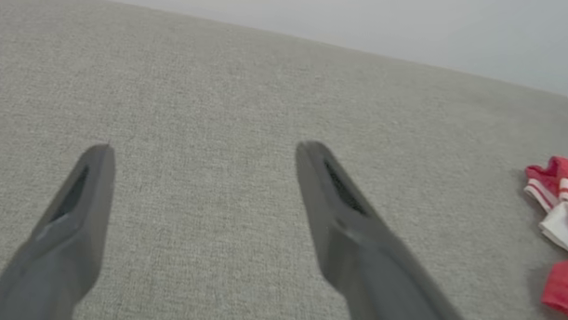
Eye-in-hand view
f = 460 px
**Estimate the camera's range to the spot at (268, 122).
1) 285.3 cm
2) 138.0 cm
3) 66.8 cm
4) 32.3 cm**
4

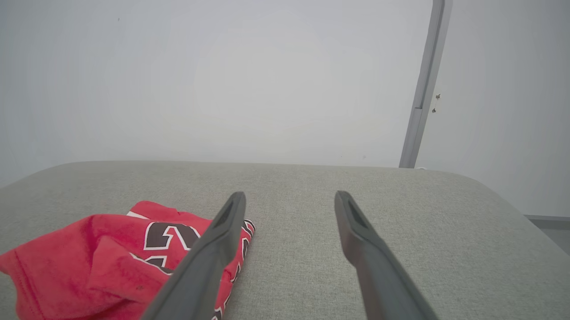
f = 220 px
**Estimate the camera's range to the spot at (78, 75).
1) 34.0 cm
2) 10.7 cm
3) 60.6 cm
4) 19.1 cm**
3

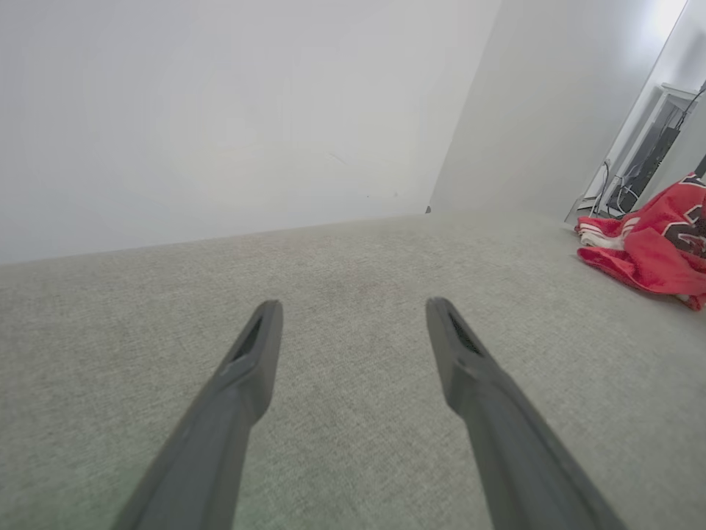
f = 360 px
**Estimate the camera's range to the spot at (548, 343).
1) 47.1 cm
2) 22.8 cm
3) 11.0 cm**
2

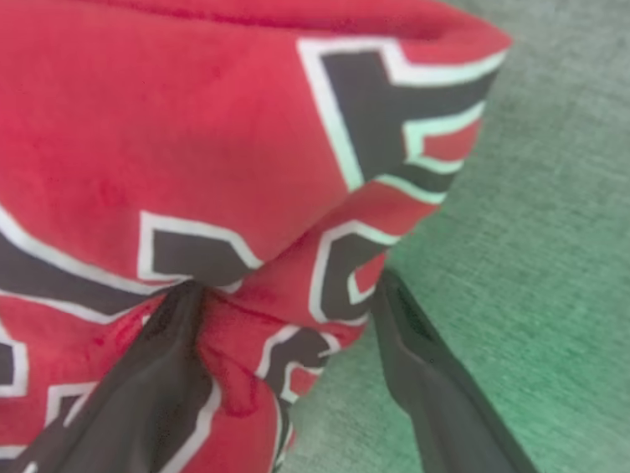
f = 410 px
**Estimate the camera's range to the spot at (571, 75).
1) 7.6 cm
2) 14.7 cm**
1

